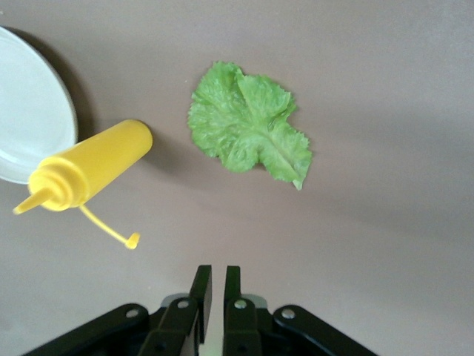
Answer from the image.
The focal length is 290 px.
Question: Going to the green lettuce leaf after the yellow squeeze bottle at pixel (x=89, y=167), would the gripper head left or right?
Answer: Right.

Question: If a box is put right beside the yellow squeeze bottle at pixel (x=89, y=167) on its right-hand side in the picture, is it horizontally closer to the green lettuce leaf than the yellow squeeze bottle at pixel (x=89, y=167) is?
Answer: Yes.

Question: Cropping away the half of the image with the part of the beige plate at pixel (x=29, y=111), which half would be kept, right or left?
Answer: Right.

